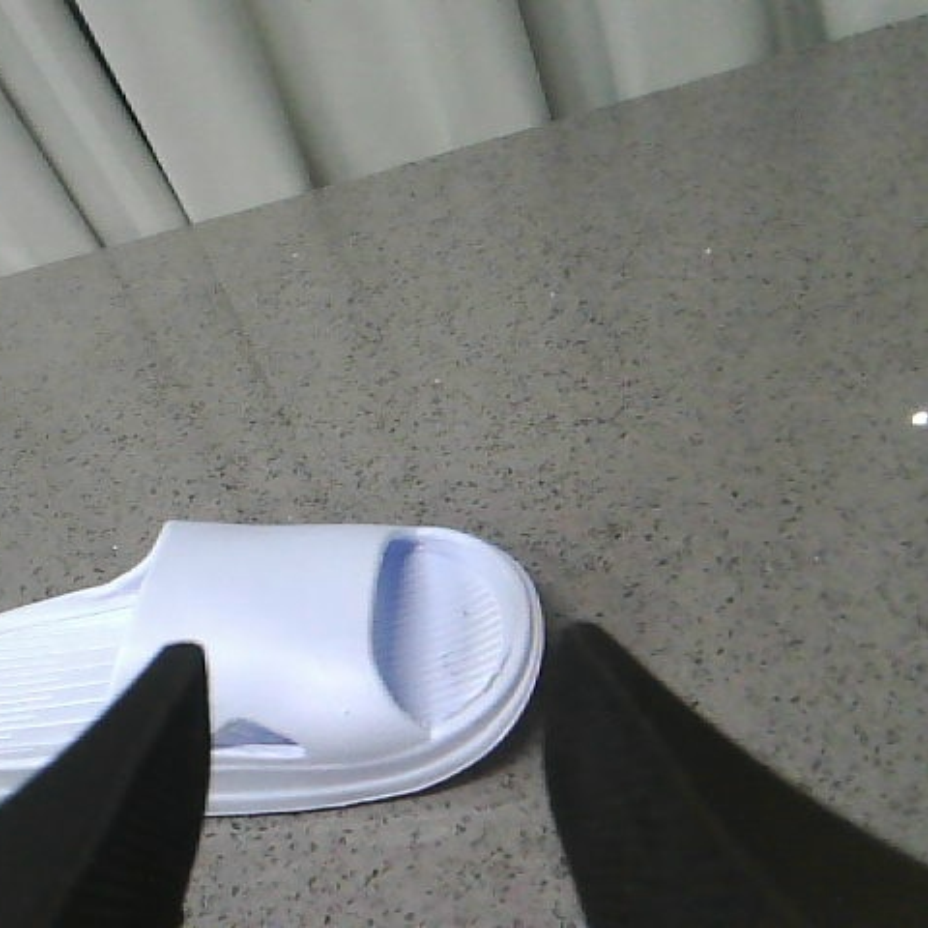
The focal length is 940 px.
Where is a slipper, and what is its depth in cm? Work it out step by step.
Position in the image: (376, 648)
Edges: (212, 524), (214, 814)
Size in the image = √((214 - 212)² + (814 - 524)²) = 290 px
True size ≈ 9.2 cm
Depth = focal length × true size / size in the image = 940 × 9.2 / 290 = 29.8 cm
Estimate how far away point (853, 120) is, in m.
0.490
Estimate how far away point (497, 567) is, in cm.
30.2
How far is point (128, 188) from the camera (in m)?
0.672
